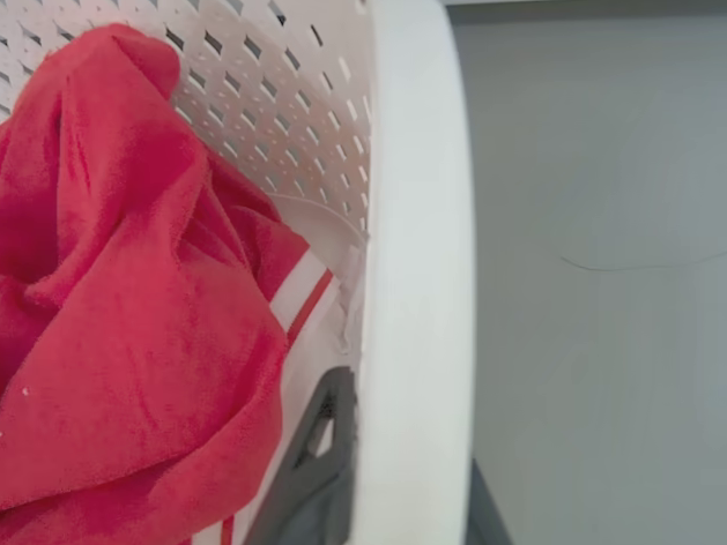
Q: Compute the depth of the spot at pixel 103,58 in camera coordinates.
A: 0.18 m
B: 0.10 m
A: A
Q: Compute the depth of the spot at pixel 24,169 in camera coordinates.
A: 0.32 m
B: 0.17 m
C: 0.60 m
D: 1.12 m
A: B
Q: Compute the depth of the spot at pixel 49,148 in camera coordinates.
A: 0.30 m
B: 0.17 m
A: B
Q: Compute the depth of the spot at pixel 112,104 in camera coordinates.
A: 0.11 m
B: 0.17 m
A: B
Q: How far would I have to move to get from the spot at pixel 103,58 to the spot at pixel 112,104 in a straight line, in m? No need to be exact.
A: 0.02 m
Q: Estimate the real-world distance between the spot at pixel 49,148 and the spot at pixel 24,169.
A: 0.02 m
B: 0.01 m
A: B
